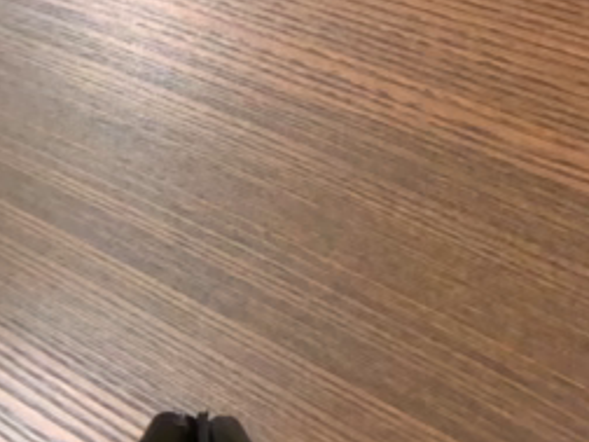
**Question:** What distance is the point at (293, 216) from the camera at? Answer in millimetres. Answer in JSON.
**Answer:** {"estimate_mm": 254}

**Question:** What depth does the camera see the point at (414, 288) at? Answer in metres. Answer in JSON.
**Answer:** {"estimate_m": 0.243}

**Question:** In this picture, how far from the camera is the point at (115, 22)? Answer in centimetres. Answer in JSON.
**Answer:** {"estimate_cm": 27.1}

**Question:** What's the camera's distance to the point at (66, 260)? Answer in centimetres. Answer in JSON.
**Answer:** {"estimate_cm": 28.0}

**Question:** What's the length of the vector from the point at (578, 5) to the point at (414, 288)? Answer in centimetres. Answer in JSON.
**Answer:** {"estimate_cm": 9.6}

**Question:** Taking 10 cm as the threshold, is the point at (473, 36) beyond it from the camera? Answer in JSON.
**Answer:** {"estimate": true}

